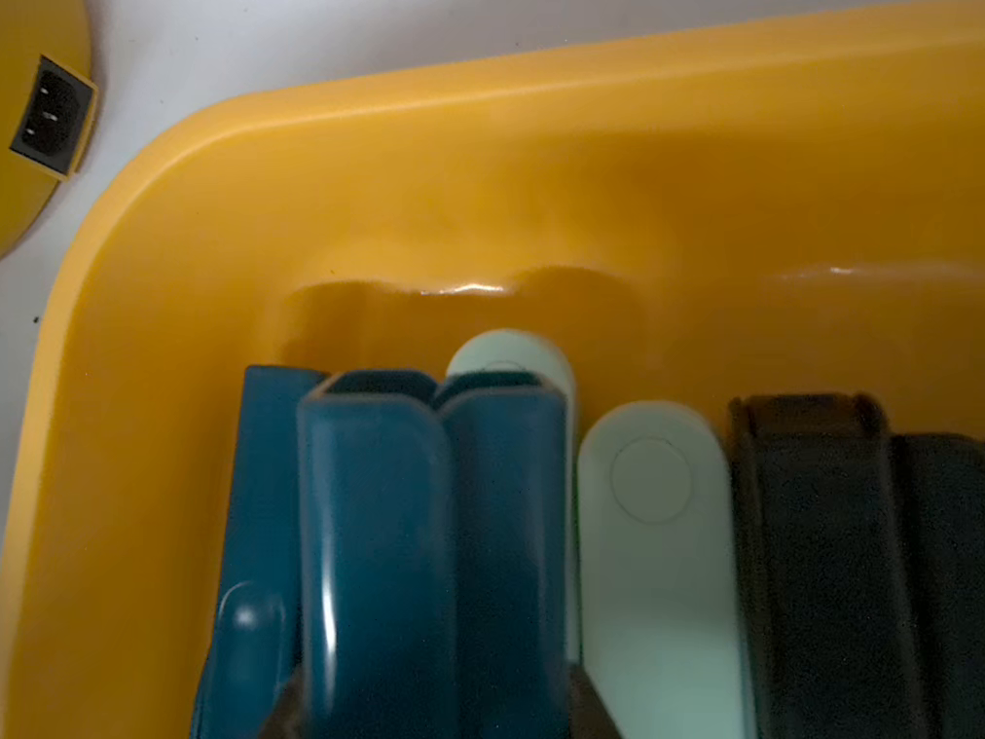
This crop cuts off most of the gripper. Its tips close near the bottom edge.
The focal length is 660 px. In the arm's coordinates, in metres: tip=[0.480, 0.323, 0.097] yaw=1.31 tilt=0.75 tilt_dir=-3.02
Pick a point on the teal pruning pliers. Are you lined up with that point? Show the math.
Teal pruning pliers: at (419, 556)
Going straight down, the gripper lands at: (442, 697)
Gap right in the picture ≈ 0.008 m, ignoring height (the point only appears left of the landing spot because of the viewpoint)
Gap up in the picture ≈ 0.022 m
Picture right, in the arm's axes = (cos(yaw), sin(yaw)) = (cos(1.31), sin(1.31)) = (0.258, 0.966)
Picture up, in the arm's axes = (-sin(yaw), cos(yaw)) = (-0.966, 0.258)
Move = gap right × picture right + gap up × picture up = 0.008 × (0.258, 0.966) + 0.022 × (-0.966, 0.258) = (-0.019, 0.013) m
Target = tip + move = (0.480, 0.323) + (-0.019, 0.013) = (0.461, 0.336) m
Distance to move = √((-0.019)² + 0.013²) = 0.023 m
Lined up (within 0.02 m)? 0.023 ≥ 0.02, so no
